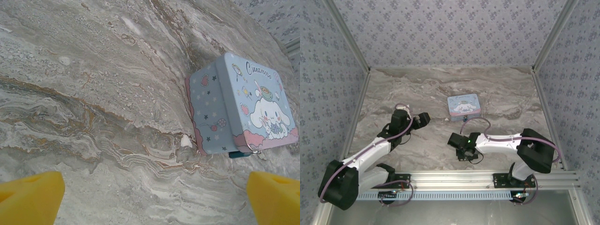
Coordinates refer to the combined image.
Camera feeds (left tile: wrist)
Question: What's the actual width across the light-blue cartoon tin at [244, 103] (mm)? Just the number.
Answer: 124

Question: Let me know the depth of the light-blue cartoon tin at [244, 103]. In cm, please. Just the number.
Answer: 22.7

